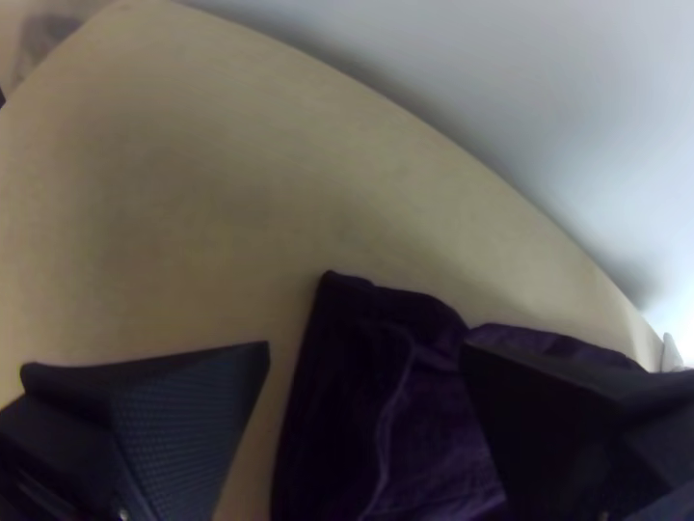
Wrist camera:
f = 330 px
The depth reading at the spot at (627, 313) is 39 cm.
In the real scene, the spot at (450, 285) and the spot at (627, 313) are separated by 41 cm, point to point.
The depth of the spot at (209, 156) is 18 cm.
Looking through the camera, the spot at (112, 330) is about 14 cm away.
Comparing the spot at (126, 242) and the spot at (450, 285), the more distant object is the spot at (450, 285).
